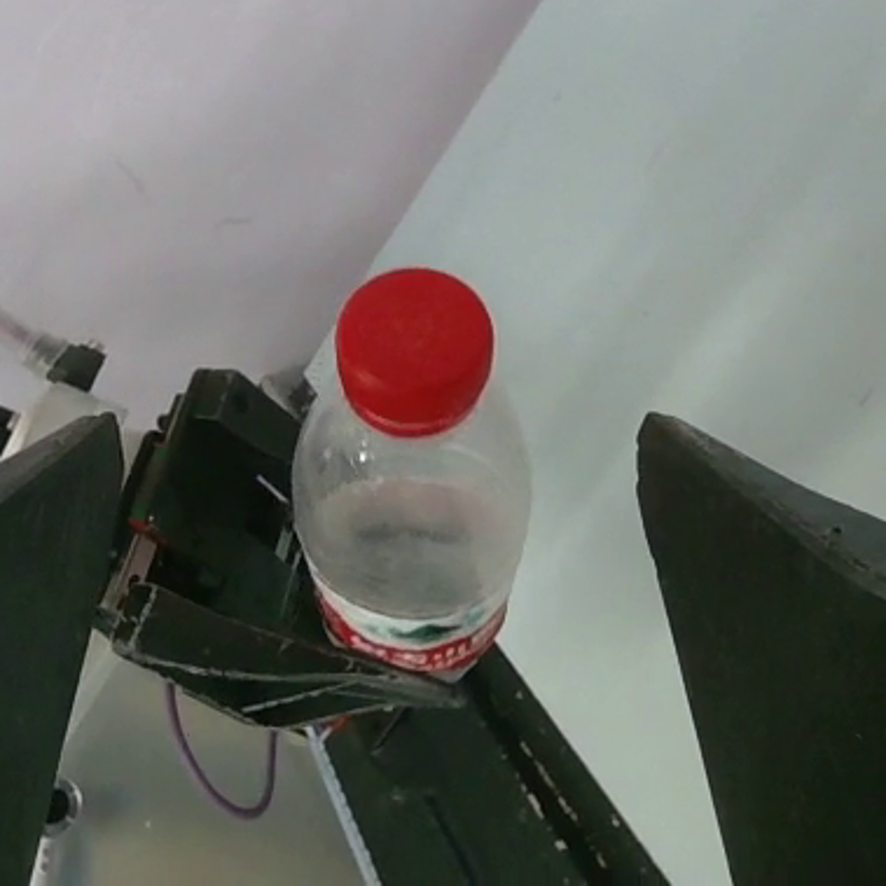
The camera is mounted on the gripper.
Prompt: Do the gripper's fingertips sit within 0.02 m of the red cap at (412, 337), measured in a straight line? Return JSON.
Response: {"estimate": false}

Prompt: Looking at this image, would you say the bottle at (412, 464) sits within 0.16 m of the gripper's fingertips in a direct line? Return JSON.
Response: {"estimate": true}

